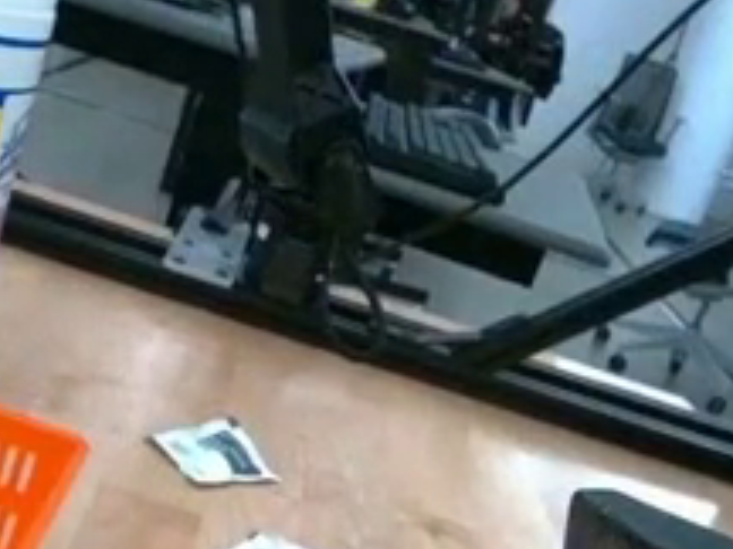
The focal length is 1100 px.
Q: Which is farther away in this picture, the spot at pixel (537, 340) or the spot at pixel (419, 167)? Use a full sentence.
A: In terms of distance to the camera, between the spot at pixel (537, 340) and the spot at pixel (419, 167) the larger belongs to the spot at pixel (419, 167).
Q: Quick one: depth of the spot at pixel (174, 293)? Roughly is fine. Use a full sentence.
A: The distance from the camera to the spot at pixel (174, 293) is 29 inches.
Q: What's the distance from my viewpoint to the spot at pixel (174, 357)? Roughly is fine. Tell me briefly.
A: The spot at pixel (174, 357) sits 25 inches from the camera.
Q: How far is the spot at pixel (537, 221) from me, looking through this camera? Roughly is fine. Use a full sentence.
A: The estimated depth of the spot at pixel (537, 221) from the camera is 45 inches.
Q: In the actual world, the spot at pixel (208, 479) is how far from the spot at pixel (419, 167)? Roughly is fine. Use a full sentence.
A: The spot at pixel (208, 479) and the spot at pixel (419, 167) sit about 26 inches from each other.
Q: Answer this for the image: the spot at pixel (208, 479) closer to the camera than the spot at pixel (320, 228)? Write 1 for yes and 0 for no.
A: 1
